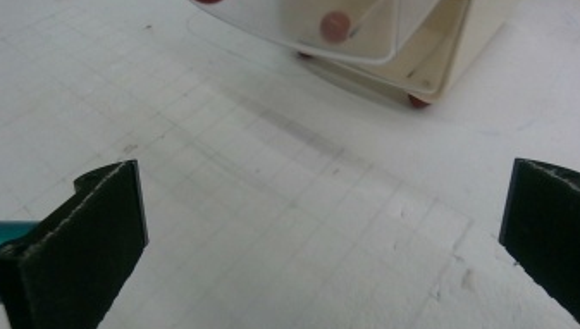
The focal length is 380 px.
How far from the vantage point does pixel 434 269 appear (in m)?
0.171

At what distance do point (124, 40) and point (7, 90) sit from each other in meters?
0.095

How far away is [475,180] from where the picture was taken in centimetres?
20.3

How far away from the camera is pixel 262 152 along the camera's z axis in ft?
0.724

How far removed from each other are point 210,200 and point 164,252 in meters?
0.035

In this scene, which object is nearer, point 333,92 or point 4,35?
point 333,92

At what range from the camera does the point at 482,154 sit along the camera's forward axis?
214mm

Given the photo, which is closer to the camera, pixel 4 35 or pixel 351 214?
pixel 351 214

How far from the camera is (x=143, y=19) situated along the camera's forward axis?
1.079 feet

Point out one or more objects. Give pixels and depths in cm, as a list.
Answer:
- box [470, 23]: 18.9 cm

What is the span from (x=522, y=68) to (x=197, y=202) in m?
0.239

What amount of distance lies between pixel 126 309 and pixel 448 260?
0.147 meters

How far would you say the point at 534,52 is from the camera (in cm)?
27.5

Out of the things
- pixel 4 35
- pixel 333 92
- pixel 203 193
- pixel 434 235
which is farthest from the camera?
pixel 4 35

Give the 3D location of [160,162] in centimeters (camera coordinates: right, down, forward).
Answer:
(-7.6, -0.1, 21.8)

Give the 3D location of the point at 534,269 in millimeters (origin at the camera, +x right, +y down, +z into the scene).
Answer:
(53, 23, 83)

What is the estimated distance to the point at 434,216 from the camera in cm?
18.9

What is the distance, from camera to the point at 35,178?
215 millimetres
